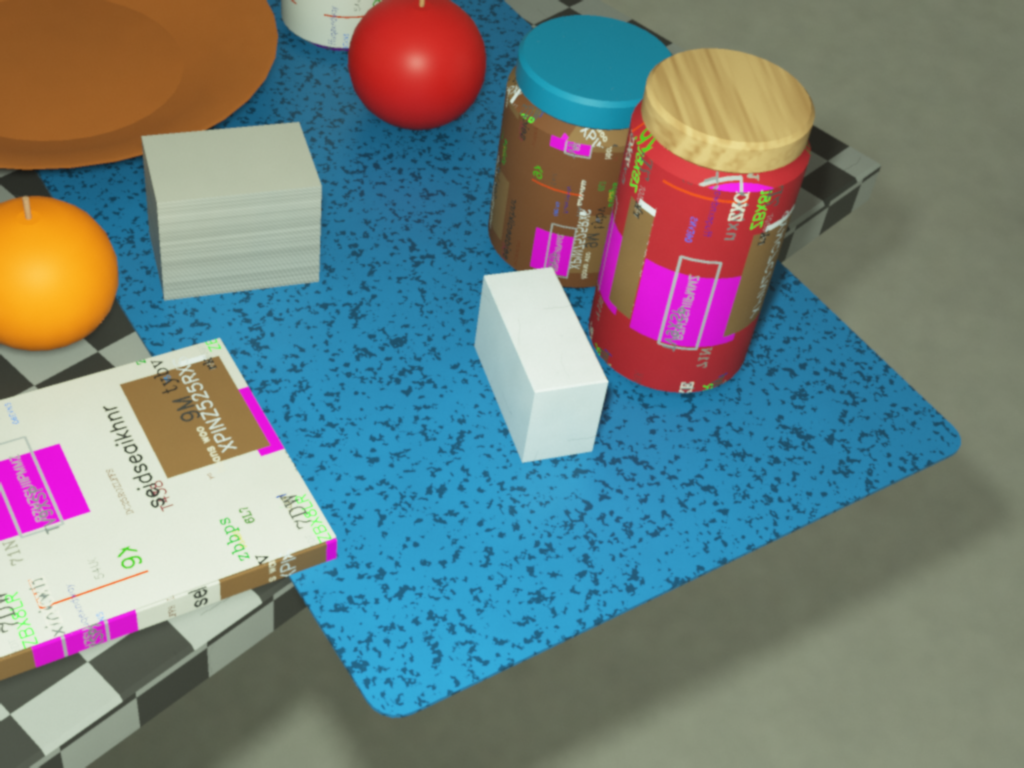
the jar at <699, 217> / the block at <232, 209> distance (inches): 8.0
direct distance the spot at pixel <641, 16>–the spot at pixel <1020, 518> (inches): 42.4
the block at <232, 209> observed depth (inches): 24.9
